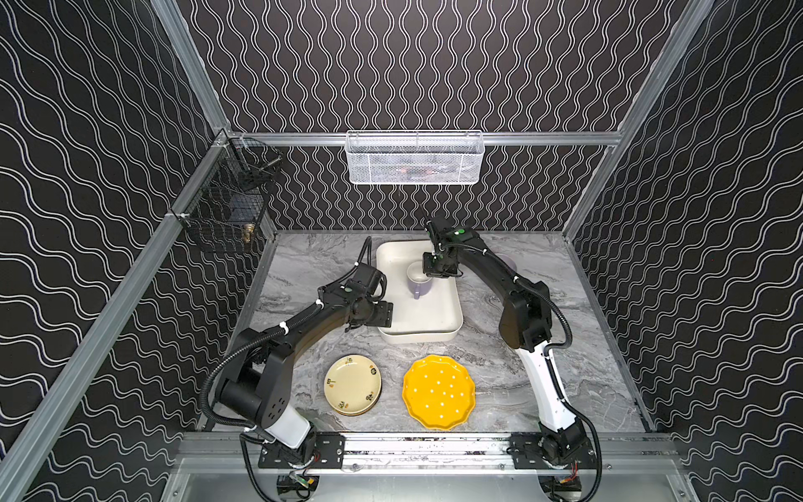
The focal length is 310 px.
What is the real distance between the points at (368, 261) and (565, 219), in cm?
83.6
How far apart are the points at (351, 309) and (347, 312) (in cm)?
1.5
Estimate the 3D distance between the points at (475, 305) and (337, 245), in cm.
55.2
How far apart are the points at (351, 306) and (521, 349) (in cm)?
36.4
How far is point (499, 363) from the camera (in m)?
0.903
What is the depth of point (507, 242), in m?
1.198
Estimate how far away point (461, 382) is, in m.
0.859
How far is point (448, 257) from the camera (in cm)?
75.7
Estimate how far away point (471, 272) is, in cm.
71.0
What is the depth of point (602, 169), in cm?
101.8
